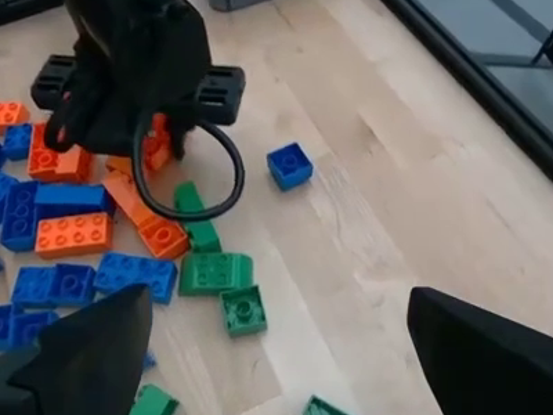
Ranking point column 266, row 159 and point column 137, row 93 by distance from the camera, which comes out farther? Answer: Point column 266, row 159
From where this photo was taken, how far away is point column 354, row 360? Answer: 346 mm
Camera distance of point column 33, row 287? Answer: 357 mm
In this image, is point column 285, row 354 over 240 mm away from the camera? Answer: Yes
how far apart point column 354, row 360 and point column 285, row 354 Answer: 53 mm
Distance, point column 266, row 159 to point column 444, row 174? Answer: 169 mm
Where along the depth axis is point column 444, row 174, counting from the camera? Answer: 432 mm
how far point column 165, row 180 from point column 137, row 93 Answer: 170 mm
